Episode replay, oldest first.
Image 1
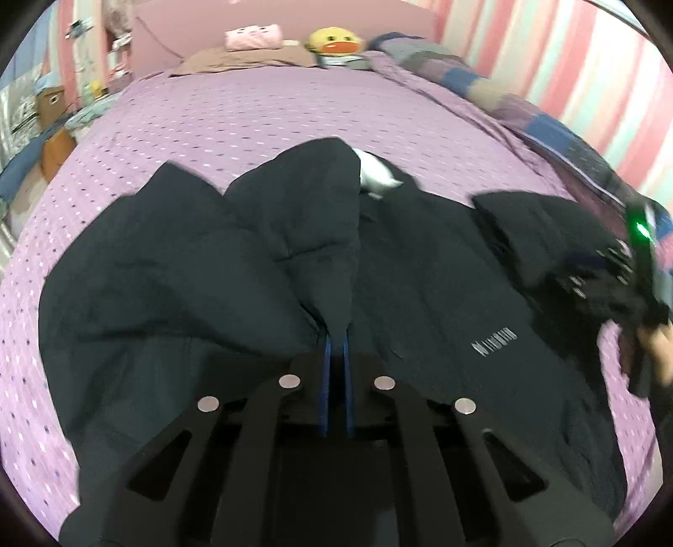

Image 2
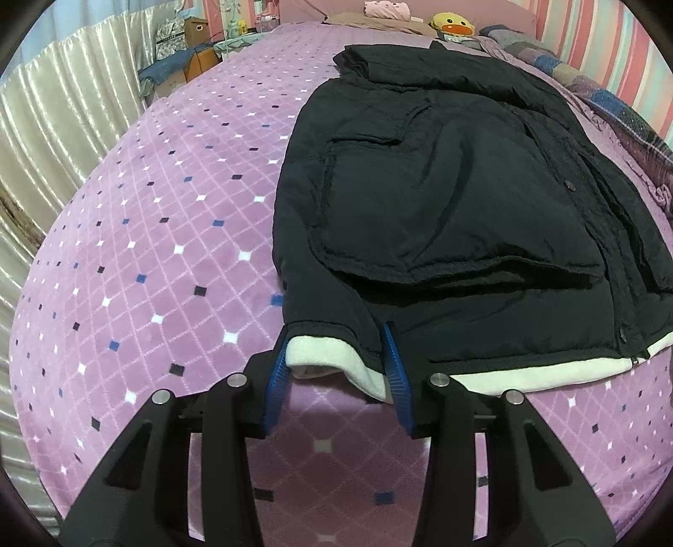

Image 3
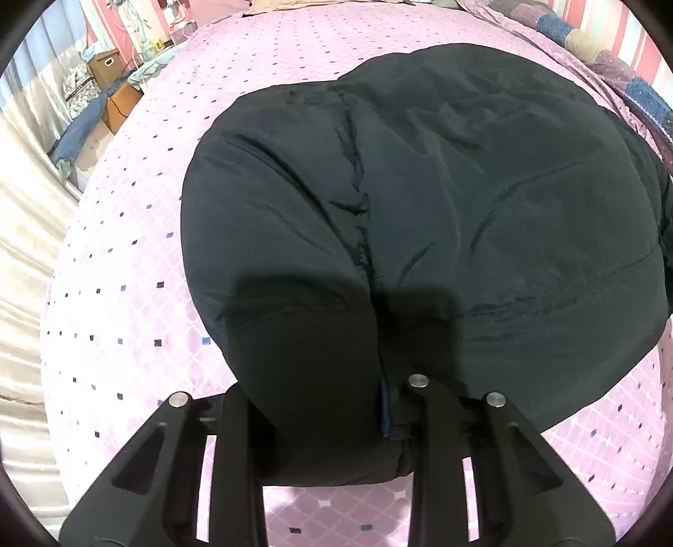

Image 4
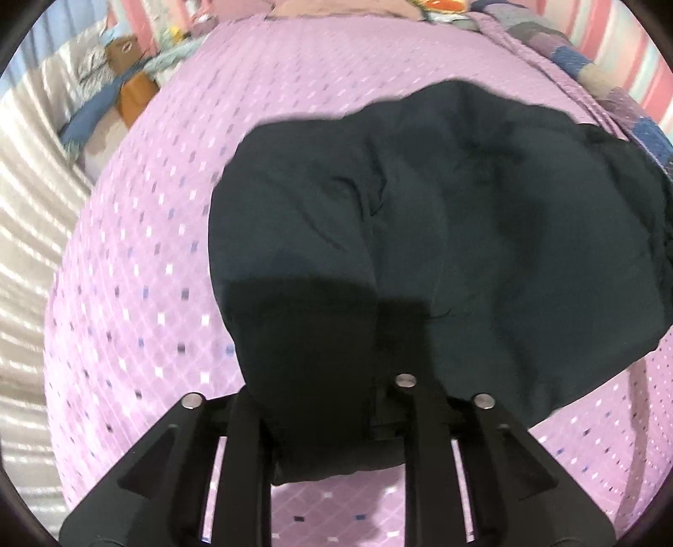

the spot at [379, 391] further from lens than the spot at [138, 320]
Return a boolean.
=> false
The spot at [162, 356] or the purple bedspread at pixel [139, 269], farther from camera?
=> the purple bedspread at pixel [139, 269]
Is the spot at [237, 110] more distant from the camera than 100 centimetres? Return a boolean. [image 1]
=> false
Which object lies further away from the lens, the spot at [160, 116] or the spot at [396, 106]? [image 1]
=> the spot at [396, 106]
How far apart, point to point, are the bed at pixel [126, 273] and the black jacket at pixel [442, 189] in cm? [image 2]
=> 22.2 centimetres
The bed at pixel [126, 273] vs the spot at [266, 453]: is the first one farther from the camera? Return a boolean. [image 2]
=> true
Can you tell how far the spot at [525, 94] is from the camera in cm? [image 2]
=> 26.7 centimetres
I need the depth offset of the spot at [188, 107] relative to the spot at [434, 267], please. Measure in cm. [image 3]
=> 13.5 centimetres
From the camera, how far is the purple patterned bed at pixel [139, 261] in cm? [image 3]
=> 17.5 centimetres
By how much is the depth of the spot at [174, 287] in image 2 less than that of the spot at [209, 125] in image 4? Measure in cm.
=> 15.9 centimetres
